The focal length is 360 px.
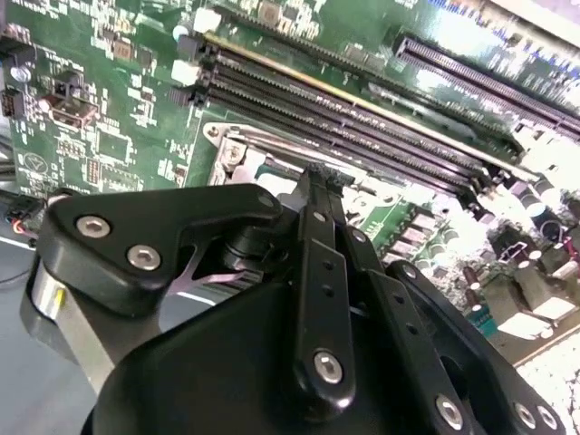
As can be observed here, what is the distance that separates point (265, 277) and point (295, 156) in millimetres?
79

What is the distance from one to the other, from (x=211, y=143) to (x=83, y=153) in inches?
2.72

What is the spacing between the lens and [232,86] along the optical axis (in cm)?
15.4

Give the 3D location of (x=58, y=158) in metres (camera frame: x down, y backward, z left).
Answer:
(-0.030, -0.187, 0.121)

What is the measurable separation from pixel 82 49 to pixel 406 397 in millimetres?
174

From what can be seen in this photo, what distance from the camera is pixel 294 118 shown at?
0.162 metres

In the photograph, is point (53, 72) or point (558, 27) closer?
point (558, 27)

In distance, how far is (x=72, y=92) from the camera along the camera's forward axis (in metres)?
0.162

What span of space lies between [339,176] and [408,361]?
0.118 meters

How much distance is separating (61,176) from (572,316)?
287 millimetres

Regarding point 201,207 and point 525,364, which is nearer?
point 201,207

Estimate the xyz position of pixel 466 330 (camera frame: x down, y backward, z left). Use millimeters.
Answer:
(32, -99, -49)

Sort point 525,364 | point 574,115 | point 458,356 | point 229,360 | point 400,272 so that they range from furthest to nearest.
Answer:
point 525,364, point 574,115, point 400,272, point 458,356, point 229,360

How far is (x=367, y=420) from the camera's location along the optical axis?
0.211 ft

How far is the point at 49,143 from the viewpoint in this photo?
182mm

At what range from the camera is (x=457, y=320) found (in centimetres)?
10.2

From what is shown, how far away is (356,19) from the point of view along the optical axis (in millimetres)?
136

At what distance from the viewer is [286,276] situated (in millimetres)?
94

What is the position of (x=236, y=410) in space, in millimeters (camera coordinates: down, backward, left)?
(30, -56, 8)

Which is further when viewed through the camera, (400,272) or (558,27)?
(400,272)

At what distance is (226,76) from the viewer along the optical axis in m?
0.149

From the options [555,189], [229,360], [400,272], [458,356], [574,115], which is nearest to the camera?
[229,360]

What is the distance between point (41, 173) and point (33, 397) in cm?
11.4
